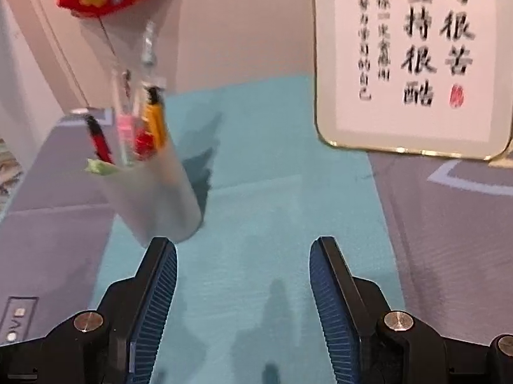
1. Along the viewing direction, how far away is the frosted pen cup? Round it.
The estimated depth of the frosted pen cup from the camera is 12 inches.
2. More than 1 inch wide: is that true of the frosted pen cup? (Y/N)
Y
